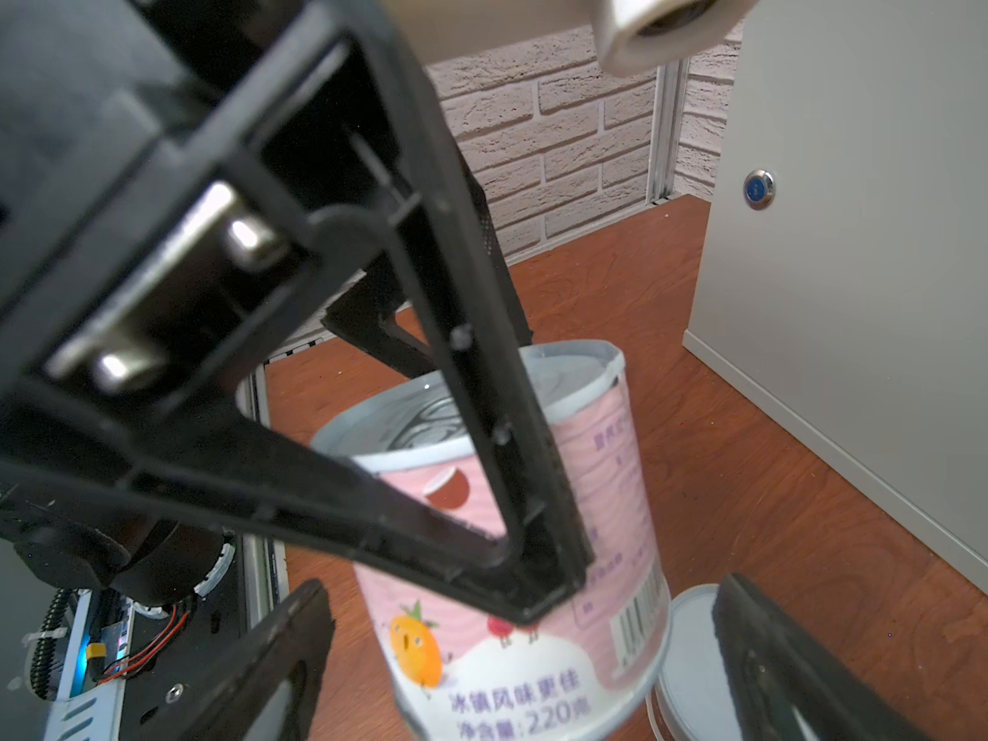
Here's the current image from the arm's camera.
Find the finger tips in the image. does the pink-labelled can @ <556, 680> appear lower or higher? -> lower
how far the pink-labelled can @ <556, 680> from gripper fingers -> 2.1 centimetres
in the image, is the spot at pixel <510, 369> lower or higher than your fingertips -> higher
